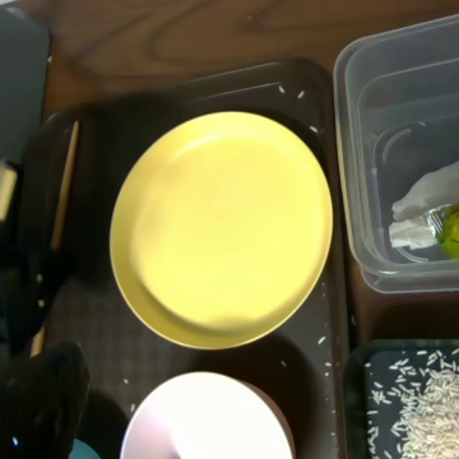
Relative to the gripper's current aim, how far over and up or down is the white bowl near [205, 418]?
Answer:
Move 60 millimetres left and 186 millimetres down.
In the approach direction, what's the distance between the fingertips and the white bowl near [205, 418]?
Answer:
148 millimetres forward.
